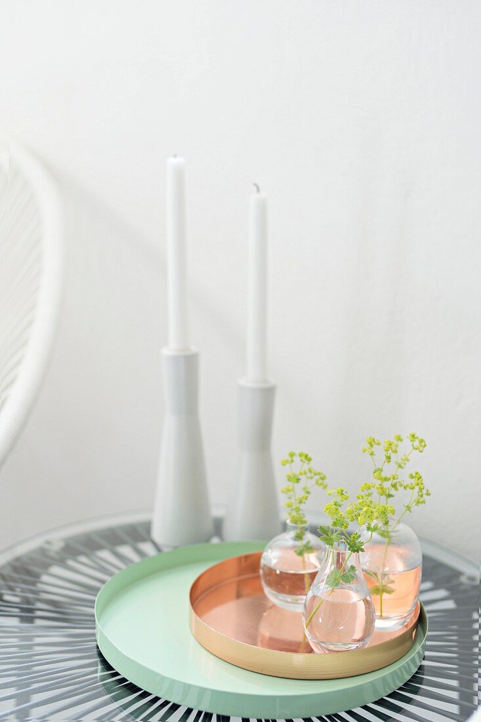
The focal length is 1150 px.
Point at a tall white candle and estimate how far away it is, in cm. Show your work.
Pixel: (257, 290)
Endpoints: (256, 381), (257, 188)
Size in the image = sqrt((257 - 256)^2 + (381 - 188)^2) = 193 px
True size ≈ 22.3 cm
Distance = focal length * true size / size in the image = 1150 * 22.3 / 193 = 132.9 cm
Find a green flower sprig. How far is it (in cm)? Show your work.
Pixel: (388, 491)
Endpoints: (380, 615), (397, 434)
Size in the image = sqrt((397 - 380)^2 + (615 - 434)^2) = 182 px
True size ≈ 18.1 cm
Distance = focal length * true size / size in the image = 1150 * 18.1 / 182 = 114.4 cm
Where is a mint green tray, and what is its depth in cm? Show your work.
Pixel: (202, 674)
Endpoints: (95, 605), (373, 700)
Size in the image = sqrt((373 - 95)^2 + (700 - 605)^2) = 294 px
True size ≈ 28.2 cm
Distance = focal length * true size / size in the image = 1150 * 28.2 / 294 = 110.3 cm
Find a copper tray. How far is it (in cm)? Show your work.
Pixel: (277, 629)
Endpoints: (190, 601), (400, 658)
Size in the image = sqrt((400 - 190)^2 + (658 - 601)^2) = 218 px
True size ≈ 21.5 cm
Distance = focal length * true size / size in the image = 1150 * 21.5 / 218 = 113.4 cm
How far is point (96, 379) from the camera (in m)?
1.684
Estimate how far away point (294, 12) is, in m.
1.407
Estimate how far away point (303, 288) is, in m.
1.503
